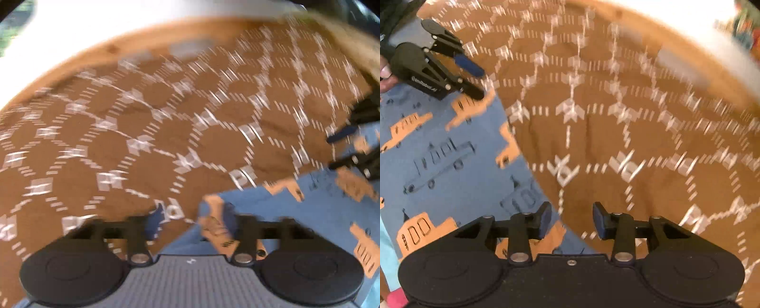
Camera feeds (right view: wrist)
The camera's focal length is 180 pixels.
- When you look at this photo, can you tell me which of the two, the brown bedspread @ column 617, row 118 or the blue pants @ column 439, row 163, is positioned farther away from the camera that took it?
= brown bedspread
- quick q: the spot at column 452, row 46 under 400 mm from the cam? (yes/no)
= yes
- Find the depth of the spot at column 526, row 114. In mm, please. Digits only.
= 219
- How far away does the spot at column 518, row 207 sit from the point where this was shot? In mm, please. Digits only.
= 164
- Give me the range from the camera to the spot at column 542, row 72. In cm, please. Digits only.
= 27.1
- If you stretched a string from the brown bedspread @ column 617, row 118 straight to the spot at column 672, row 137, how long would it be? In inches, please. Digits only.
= 3.1
